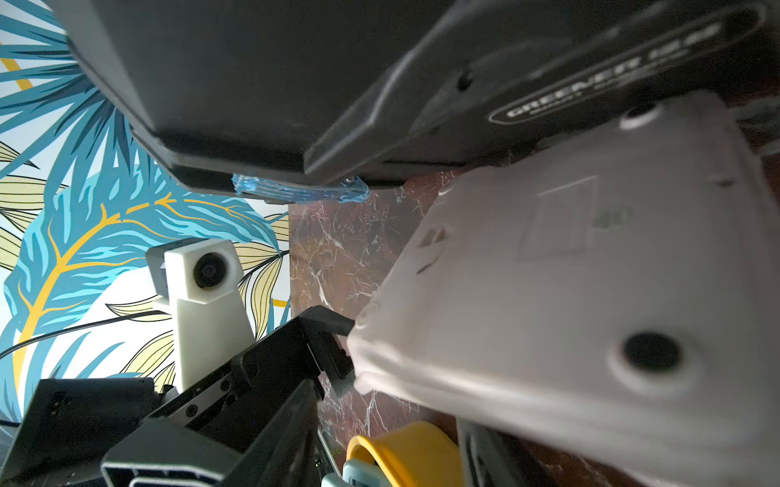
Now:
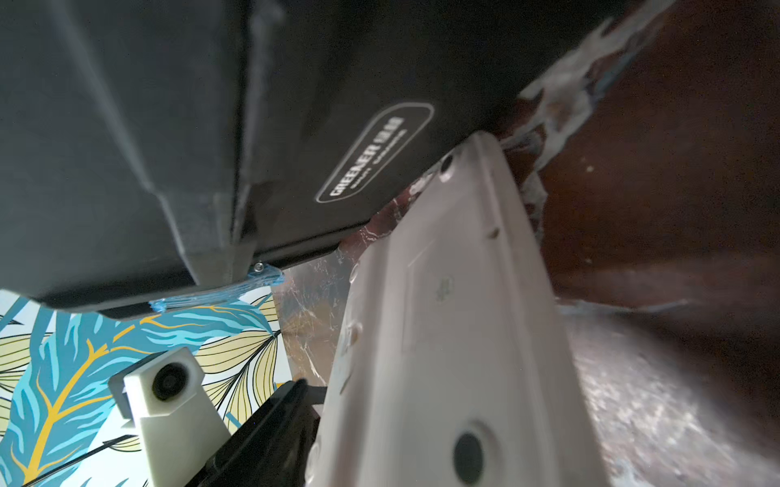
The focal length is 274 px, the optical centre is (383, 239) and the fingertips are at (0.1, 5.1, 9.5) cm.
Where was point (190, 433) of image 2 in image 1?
[217, 327]
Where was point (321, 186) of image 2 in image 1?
[521, 98]
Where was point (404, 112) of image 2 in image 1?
[734, 19]
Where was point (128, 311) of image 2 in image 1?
[195, 179]
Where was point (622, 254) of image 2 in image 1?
out of view
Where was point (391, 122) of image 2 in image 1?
[705, 30]
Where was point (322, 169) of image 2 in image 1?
[551, 75]
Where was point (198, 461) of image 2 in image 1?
[222, 356]
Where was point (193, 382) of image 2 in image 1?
[232, 278]
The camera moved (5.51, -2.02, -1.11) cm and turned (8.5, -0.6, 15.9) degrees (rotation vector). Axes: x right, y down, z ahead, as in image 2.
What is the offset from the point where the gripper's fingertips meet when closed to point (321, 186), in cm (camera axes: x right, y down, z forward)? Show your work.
Same point in image 1: (521, 98)
Lens distortion: small
Corrected for the turn = (521, 98) rotated by (-8.5, 0.6, -15.9) degrees = (479, 115)
Disparity in x = 479 − 321 = 158 px
Pixels from centre = 479 − 383 = 96 px
Depth = (focal length × move right − pixels from centre × move ahead) ÷ disparity = (274 × 5.51 − 96 × (-1.11)) ÷ 158 = (1509.74 − (-106.56)) ÷ 158 = 1616.3 ÷ 158 = 10.2 cm
Right of the camera = (x − centre x) × depth ÷ focal length = (321 − 383) × 10.2 ÷ 274 = -2.3 cm
Down from the camera = (y − centre y) × depth ÷ focal length = (186 − 239) × 10.2 ÷ 274 = -2.0 cm
From the fingertips = (right, down, depth) − fingertips = (-2.3, -2.0, 10.2) − (0.1, 5.1, 9.5) = (-2.4, -7.1, 0.7) cm
If I closed now, would that point be between the fingertips? no
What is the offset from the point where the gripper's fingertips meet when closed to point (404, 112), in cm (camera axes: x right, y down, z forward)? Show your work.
Same point in image 1: (734, 19)
Lens distortion: small
Corrected for the turn = (734, 19) rotated by (-8.5, 0.6, -15.9) degrees = (638, 2)
Disparity in x = 638 − 404 = 234 px
Pixels from centre = 638 − 383 = 255 px
Depth = (focal length × move right − pixels from centre × move ahead) ÷ disparity = (274 × 5.51 − 255 × (-1.11)) ÷ 234 = (1509.74 − (-283.05)) ÷ 234 = 1792.79 ÷ 234 = 7.7 cm
Right of the camera ≈ 0.6 cm
Down from the camera ≈ -3.3 cm
From the fingertips = (right, down, depth) − fingertips = (0.6, -3.3, 7.7) − (0.1, 5.1, 9.5) = (0.5, -8.4, -1.8) cm
If I closed now, would that point be between the fingertips? no
